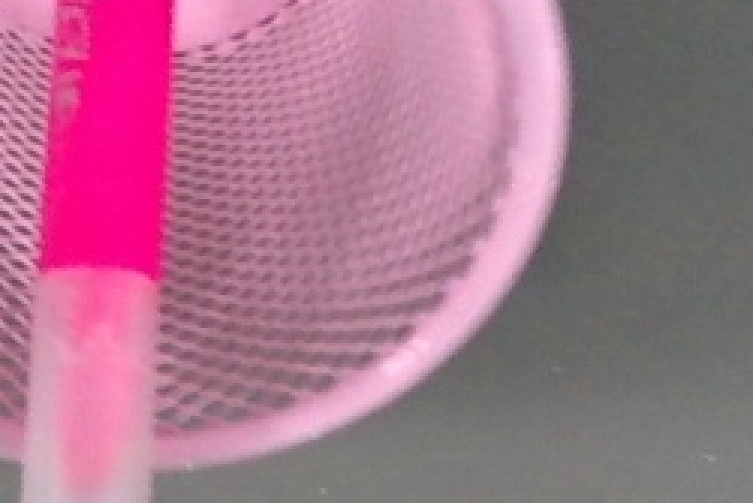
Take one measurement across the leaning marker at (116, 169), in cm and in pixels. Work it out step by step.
True span ≈ 1.4 cm
Edges: (47, 165), (167, 172)
Span in the image = √((167 − 47)² + (172 − 165)²) = 120 px
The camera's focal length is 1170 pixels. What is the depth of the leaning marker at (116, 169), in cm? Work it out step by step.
Distance = focal length × true span / span in the image = 1170 × 1.4 / 120 = 13.7 cm
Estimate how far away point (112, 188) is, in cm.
13.2
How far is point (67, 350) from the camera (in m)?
0.130
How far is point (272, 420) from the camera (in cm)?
14.6
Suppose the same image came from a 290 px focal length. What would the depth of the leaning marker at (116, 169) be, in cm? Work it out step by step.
Distance = focal length × true span / span in the image = 290 × 1.4 / 120 = 3.4 cm
